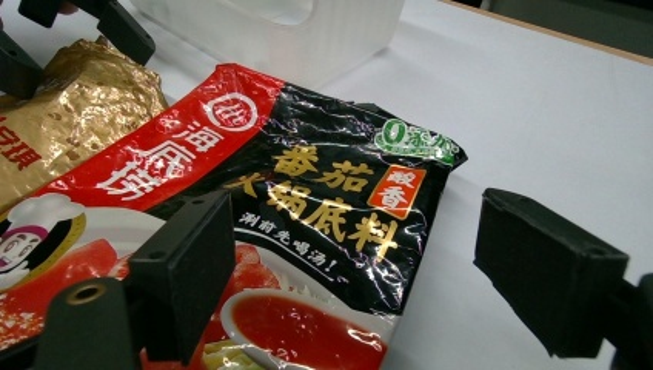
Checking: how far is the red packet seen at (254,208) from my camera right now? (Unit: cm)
Around 13.2cm.

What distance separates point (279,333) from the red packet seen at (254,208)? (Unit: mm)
~52mm

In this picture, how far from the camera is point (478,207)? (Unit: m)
Estimated at 0.181m.

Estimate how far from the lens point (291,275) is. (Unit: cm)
Around 11.1cm.

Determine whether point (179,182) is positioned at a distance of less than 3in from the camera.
No

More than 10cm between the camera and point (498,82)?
Yes

